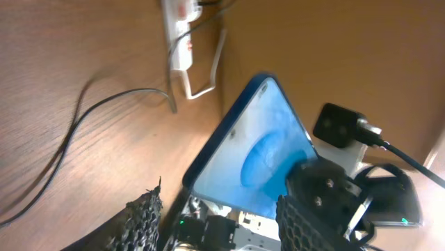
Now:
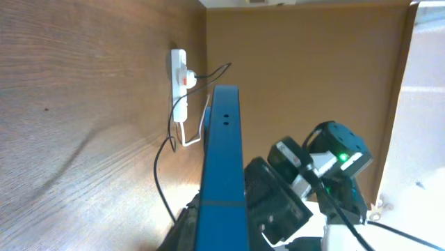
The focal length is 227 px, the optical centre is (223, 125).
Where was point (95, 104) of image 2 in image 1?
[2, 58]
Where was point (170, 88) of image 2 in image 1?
[163, 24]
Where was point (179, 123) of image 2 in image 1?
[180, 72]
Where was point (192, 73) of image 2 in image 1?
[194, 0]
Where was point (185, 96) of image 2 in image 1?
[187, 34]
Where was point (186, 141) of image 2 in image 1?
[193, 93]
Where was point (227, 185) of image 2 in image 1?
moved
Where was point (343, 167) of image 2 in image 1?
out of view
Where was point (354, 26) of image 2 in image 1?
out of view
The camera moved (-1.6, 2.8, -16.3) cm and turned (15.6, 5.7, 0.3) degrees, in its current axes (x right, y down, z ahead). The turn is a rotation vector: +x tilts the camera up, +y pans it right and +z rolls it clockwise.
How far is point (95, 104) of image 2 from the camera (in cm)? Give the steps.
Match in image 1: (2, 58)
Lens distortion: small
Corrected for the turn = (2, 58) rotated by (-15.6, -5.7, -0.3) degrees = (-35, 119)
Parallax in x = -35 - 95 = -130 px
Pixels from centre = -35 - 223 = -258 px
Depth = (focal length * move right - pixels from centre * move ahead) / parallax = (227 * (-1.6) - (-258) * (-16.3)) / (-130) = (-363.2 - 4205.4) / (-130) = -4568.6 / (-130) = 35.1 cm
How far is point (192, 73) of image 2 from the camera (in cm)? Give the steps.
Match in image 1: (194, 0)
Lens distortion: small
Corrected for the turn = (194, 0) rotated by (-15.6, -5.7, -0.3) degrees = (174, 70)
Parallax in x = 174 - 192 = -18 px
Pixels from centre = 174 - 223 = -49 px
Depth = (focal length * move right - pixels from centre * move ahead) / parallax = (227 * (-1.6) - (-49) * (-16.3)) / (-18) = (-363.2 - 798.7) / (-18) = -1161.9 / (-18) = 64.6 cm
